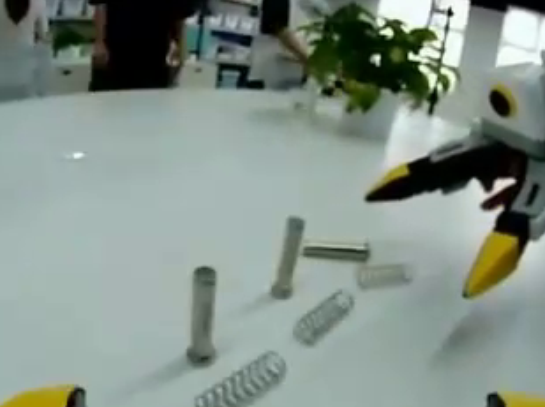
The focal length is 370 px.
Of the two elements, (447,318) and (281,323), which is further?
(447,318)

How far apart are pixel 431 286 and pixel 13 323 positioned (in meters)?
0.323

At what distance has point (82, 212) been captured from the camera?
0.329m

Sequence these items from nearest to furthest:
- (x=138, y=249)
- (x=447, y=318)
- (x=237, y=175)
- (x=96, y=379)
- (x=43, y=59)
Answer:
(x=96, y=379) → (x=447, y=318) → (x=138, y=249) → (x=237, y=175) → (x=43, y=59)

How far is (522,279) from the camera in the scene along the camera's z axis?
0.332 metres

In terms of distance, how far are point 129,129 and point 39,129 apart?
177 millimetres

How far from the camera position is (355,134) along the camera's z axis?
89.4 centimetres

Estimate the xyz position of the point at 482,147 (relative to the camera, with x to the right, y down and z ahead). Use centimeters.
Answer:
(18.0, -5.1, 28.4)

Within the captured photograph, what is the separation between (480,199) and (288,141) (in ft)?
1.230

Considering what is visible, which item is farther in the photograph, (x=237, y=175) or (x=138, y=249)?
(x=237, y=175)

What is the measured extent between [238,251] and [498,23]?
5.290 metres

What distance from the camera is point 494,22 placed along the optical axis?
12.893 feet

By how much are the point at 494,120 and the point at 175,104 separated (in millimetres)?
847

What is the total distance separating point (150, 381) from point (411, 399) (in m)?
0.145

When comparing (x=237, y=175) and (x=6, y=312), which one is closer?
(x=6, y=312)

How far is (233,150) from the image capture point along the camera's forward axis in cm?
59.8

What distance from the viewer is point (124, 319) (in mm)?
212

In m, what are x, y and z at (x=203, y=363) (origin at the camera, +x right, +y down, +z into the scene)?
(-0.039, 0.088, 0.191)

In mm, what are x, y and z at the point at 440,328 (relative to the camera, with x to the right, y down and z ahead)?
(123, 92, 246)

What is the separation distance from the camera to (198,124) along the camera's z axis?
757 mm

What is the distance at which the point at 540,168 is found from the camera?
226 mm

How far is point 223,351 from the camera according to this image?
0.665 feet

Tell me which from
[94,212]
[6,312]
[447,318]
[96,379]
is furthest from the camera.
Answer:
[94,212]
